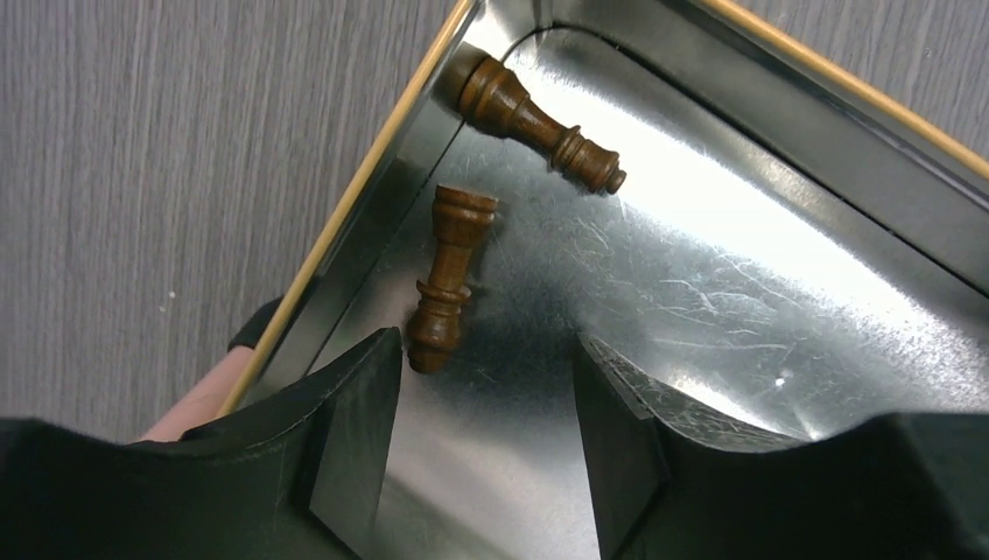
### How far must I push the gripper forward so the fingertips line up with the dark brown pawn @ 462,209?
0.022 metres

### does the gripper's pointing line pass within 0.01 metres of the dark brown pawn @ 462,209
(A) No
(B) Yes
(A) No

